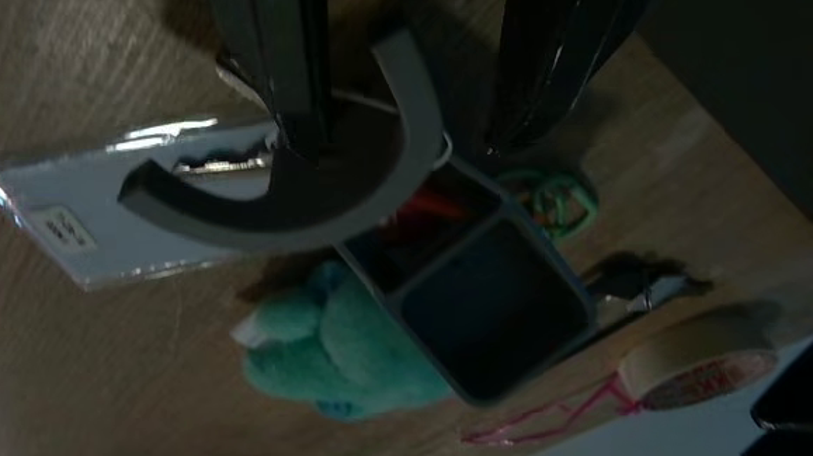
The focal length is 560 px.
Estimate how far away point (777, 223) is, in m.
0.242
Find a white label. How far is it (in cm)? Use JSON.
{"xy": [56, 223], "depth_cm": 16.4}
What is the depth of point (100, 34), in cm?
12.2
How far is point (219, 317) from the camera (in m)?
0.223
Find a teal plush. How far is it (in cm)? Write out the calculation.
Pixel: (333, 354)
Edge pixels: (276, 298), (376, 415)
Span in pixels = sqrt((376 - 276)**2 + (415 - 298)**2) = 154 px
Real span ~ 5.6 cm
Depth = focal length * real span / span in pixels = 560 * 5.6 / 154 = 20.4 cm
